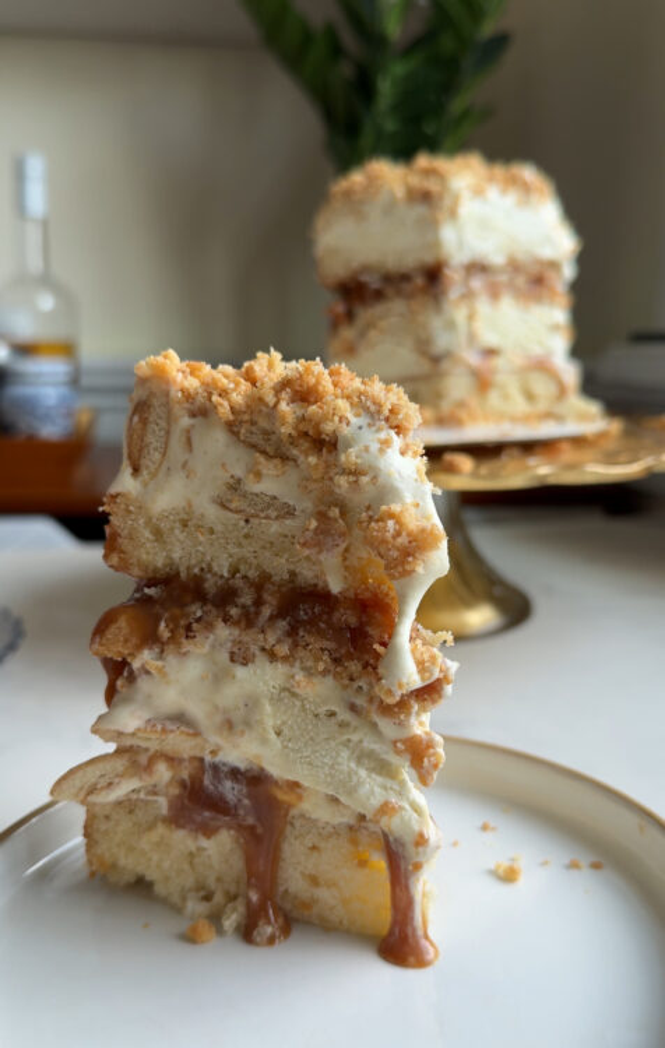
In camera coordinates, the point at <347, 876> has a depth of 415 mm.
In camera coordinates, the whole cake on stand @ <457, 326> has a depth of 662 mm.
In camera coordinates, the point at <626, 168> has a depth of 886 mm.
